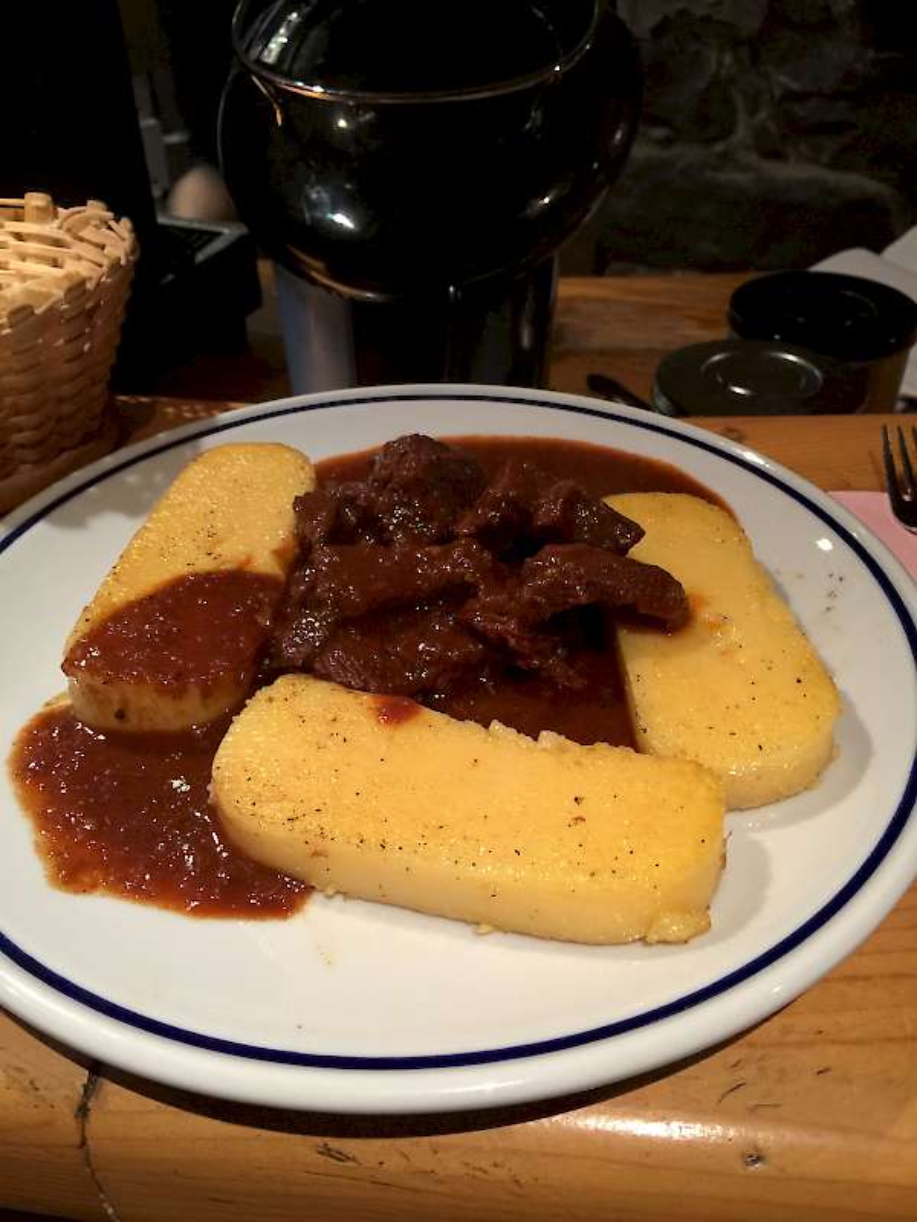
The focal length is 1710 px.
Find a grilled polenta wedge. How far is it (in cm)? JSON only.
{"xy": [468, 817], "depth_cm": 43.1}
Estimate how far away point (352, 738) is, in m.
0.454
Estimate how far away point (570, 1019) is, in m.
0.401
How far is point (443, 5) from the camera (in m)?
0.557
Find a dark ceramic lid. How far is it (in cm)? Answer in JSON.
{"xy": [755, 381], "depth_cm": 65.8}
